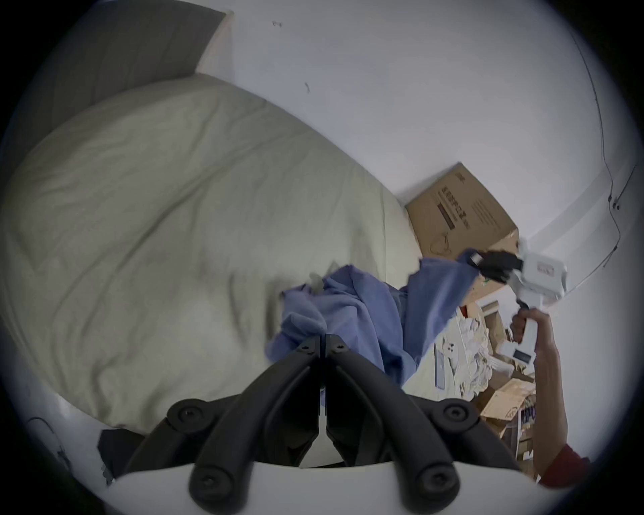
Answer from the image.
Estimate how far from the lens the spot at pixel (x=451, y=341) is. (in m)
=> Approximately 0.599 metres.
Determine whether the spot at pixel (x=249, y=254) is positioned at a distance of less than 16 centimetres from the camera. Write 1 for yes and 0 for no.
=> 0
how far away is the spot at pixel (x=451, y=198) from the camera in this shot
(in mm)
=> Approximately 886 millimetres.
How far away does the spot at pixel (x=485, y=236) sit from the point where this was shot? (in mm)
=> Approximately 650 millimetres.
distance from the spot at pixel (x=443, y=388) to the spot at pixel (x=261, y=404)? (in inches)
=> Approximately 28.0 inches.
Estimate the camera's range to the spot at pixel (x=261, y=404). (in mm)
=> Approximately 50 millimetres.
